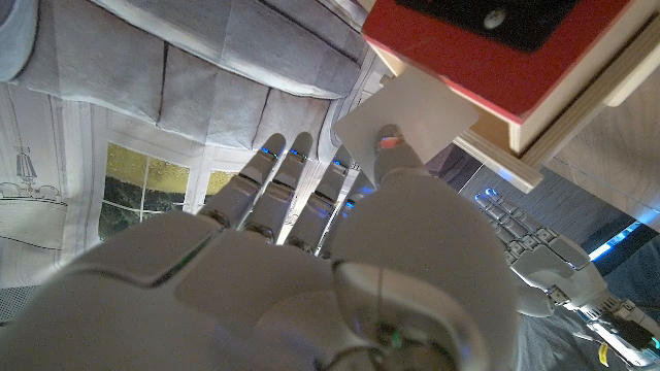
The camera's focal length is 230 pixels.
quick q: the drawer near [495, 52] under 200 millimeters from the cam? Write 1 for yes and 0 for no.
1
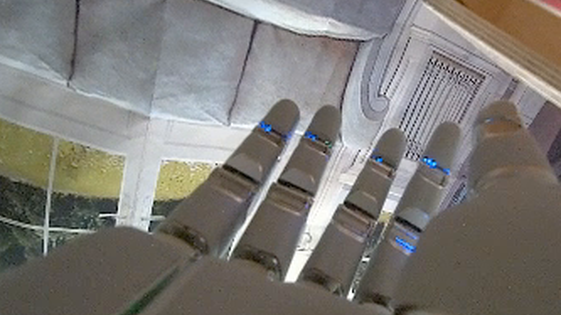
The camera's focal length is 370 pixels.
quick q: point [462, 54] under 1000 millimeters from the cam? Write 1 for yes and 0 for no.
1
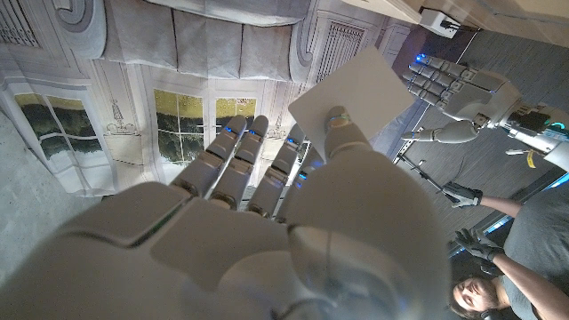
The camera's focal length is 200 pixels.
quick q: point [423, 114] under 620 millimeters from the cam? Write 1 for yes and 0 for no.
0
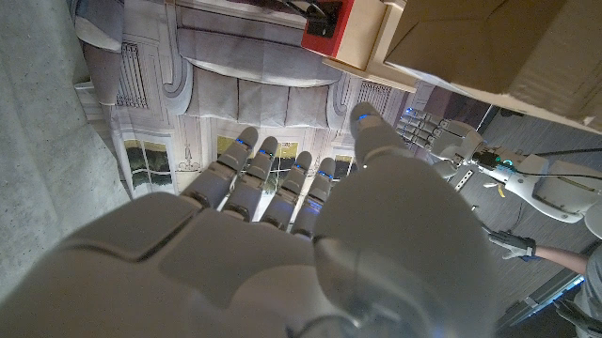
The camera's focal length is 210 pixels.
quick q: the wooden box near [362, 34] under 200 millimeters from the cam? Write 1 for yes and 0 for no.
0
